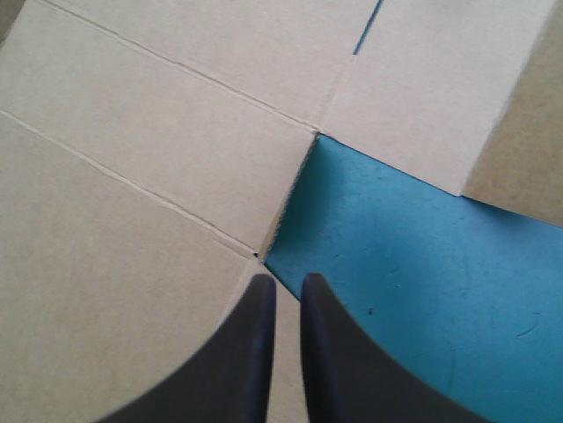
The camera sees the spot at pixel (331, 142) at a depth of three hundred nine millimetres.
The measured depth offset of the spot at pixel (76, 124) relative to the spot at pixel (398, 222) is fifty-nine millimetres.
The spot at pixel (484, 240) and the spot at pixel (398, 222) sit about fifty-four millimetres from each other.
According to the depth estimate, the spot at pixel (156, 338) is three hundred twenty-six millimetres from the camera.
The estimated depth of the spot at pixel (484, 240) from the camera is two hundred eighty-three millimetres.
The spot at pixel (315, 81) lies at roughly three hundred thirteen millimetres from the camera.
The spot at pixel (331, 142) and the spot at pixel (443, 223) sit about ninety-three millimetres from each other.
